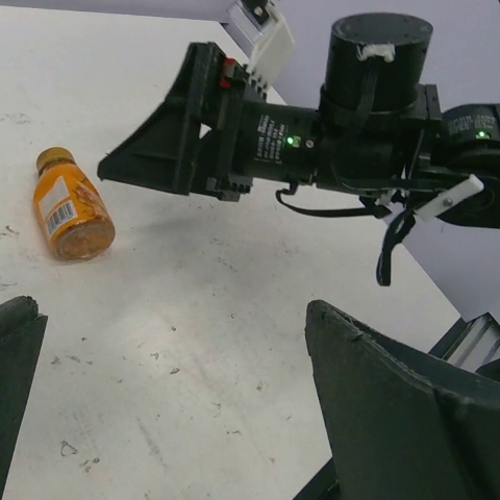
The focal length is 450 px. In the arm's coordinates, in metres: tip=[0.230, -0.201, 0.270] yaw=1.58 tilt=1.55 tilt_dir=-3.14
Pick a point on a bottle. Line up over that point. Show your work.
Bottle: pixel (74, 214)
Where the gripper would land: (21, 469)
Error right in the picture ≈ -0.012 m, after correcting for the viewing angle (in raw pixels, the point is right of the landing spot)
Error up in the picture ≈ 0.199 m
Picture right, in the arm's axes = (cos(yaw), sin(yaw)) = (cos(1.58), sin(1.58)) = (-0.009, 1.000)
Picture up, in the arm's axes = (-sin(yaw), cos(yaw)) = (-1.000, -0.009)
Move = error right × picture right + error up × picture up = -0.012 × (-0.009, 1.000) + 0.199 × (-1.000, -0.009) = (-0.199, -0.014) m
New position = tip + move = (0.230, -0.201) + (-0.199, -0.014) = (0.031, -0.215) m
Distance to move = √((-0.199)² + (-0.014)²) = 0.199 m
Already lined up (within 0.02 m)? 0.199 ≥ 0.02, so no
